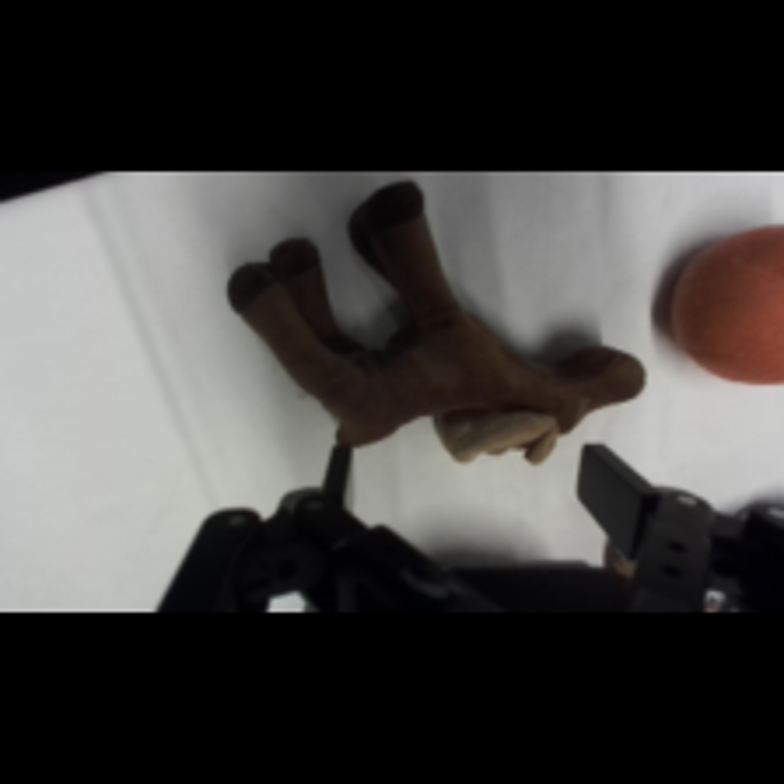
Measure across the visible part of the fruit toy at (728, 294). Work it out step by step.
Actual size ≈ 7.9 cm
Edge pixels: (728, 239), (728, 376)
Size in pixels = 376 − 239 = 137 px
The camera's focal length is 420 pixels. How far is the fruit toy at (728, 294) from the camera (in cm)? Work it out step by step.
Distance from the camera = focal length × actual size / size in pixels = 420 × 7.9 / 137 = 24.2 cm
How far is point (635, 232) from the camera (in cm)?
26.8
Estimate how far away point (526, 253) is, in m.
0.265
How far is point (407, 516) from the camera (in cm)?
31.4
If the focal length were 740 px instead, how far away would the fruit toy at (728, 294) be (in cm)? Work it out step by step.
Distance from the camera = focal length × actual size / size in pixels = 740 × 7.9 / 137 = 42.7 cm
